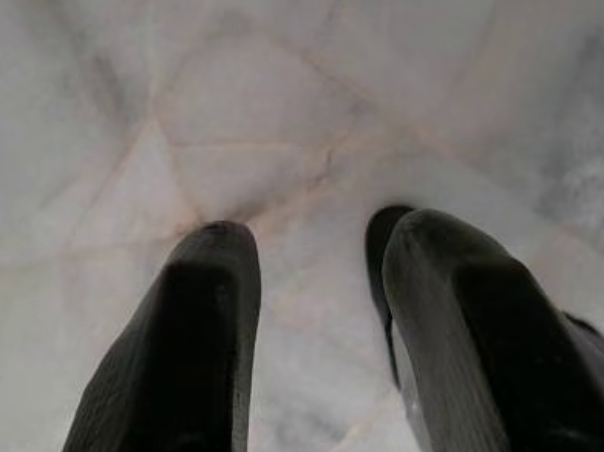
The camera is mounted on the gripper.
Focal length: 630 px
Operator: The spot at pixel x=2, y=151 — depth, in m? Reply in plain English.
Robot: Measured from the camera, the spot at pixel x=2, y=151 is 0.715 metres away.
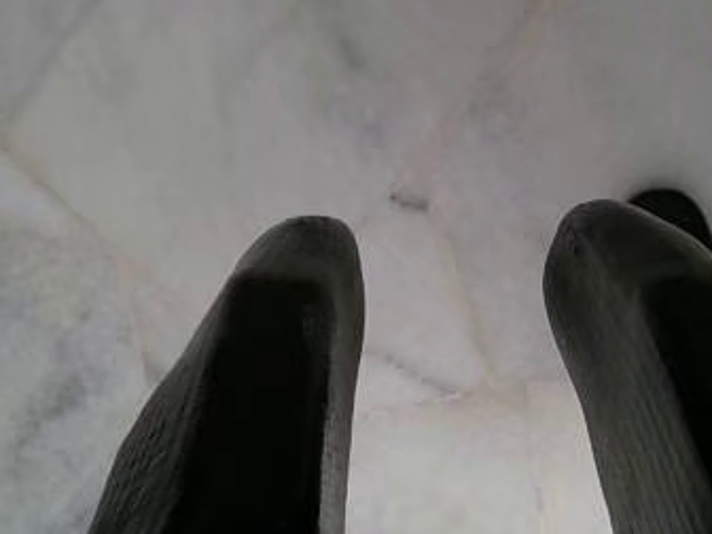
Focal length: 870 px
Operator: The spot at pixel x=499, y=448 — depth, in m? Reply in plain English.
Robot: Measured from the camera, the spot at pixel x=499, y=448 is 0.689 metres away.
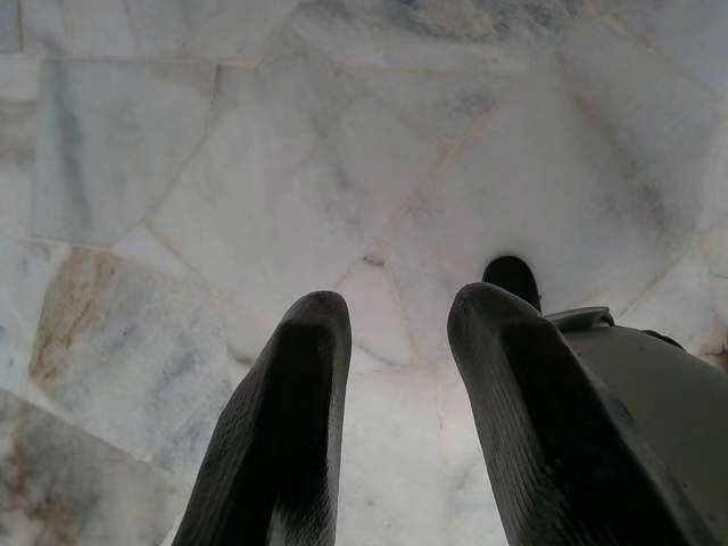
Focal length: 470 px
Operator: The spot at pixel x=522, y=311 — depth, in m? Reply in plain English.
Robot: Measured from the camera, the spot at pixel x=522, y=311 is 0.086 metres away.
